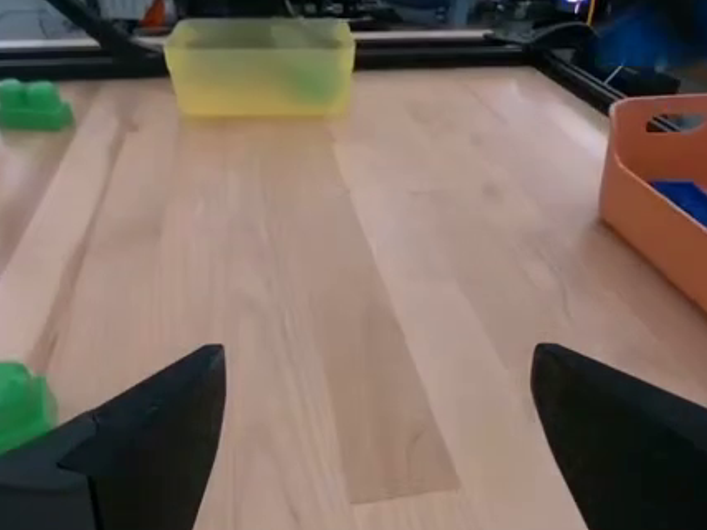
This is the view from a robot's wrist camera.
**Need depth of point (190,200) from the camera. Roughly is fine. Tell me briefly.**
Point (190,200) lies at roughly 0.40 metres from the camera.

**At what distance from the camera does point (562,53) appear? Roughly is fine. Tell me briefly.**
The z-distance from the camera to point (562,53) is 0.69 metres.

**Looking at this photo, what's the depth of point (167,473)? Roughly is fine. Tell me briefly.**
From where the picture was taken, point (167,473) is about 0.08 metres away.

